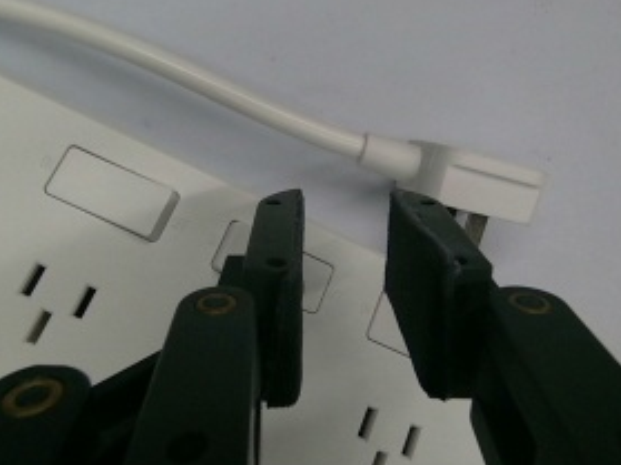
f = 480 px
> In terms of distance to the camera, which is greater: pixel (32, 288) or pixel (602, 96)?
Pixel (602, 96).
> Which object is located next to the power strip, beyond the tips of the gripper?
A white plug with a cable.
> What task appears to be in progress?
The gripper appears to be reaching for the plug, possibly to insert it into the power strip.
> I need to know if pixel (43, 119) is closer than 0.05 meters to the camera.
No.
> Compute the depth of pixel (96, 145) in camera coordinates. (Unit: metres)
Approximately 0.121 meters.
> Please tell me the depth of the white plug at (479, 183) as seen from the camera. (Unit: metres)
Approximately 0.132 meters.
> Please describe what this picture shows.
Two dark gripper fingers extend over a white power strip with sockets and switches, while a white plug on a thick cable lies beside it on a pale surface.
